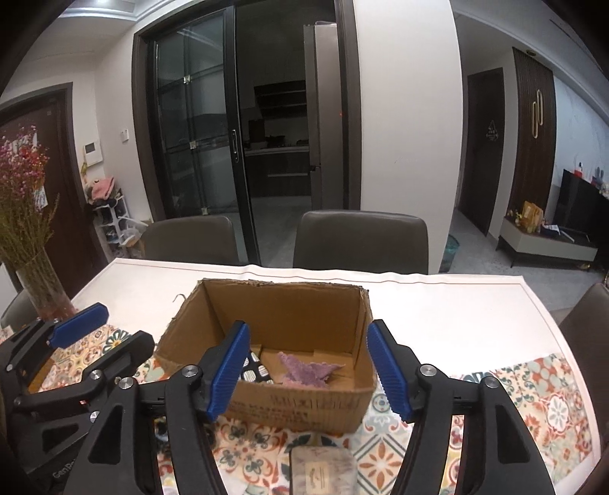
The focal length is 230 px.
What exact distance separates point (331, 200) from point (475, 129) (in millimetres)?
2626

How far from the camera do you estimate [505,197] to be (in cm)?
179.2

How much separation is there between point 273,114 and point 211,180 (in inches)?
87.51

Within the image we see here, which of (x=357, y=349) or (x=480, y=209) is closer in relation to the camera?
(x=357, y=349)

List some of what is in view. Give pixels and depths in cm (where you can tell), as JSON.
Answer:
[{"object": "purple cloth", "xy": [308, 371], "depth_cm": 29.3}, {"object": "patterned runner", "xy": [548, 404]}, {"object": "black-and-white patterned cloth", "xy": [254, 371], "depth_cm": 30.8}, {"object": "open cardboard box", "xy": [281, 305], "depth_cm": 32.1}]

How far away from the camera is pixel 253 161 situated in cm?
315.8

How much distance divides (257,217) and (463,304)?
2.727m

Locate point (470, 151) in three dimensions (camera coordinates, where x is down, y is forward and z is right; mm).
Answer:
(-1572, 2462, 2300)

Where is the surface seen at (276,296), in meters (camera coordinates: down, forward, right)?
(0.045, 0.313, -0.043)

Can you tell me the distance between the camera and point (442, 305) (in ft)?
1.480

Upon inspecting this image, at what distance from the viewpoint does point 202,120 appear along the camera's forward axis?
123.8cm

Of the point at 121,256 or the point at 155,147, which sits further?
the point at 121,256

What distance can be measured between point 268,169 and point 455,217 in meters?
2.746

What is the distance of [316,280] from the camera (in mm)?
559

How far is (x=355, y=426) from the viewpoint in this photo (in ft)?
0.747

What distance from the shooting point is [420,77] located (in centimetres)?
84.3

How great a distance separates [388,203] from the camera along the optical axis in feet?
4.207

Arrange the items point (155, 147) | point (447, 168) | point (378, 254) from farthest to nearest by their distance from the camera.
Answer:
point (155, 147) > point (447, 168) > point (378, 254)
